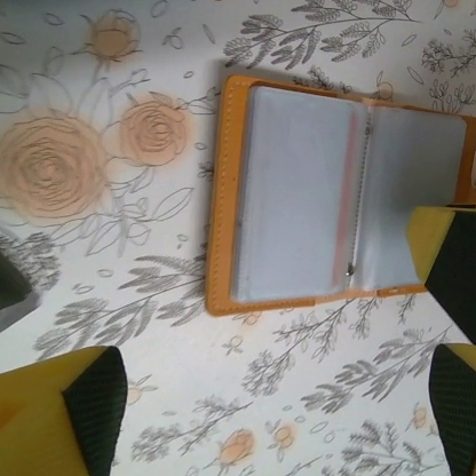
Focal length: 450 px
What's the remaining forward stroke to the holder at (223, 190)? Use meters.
0.107 m
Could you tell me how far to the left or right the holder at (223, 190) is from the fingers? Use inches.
left: 0.9 in
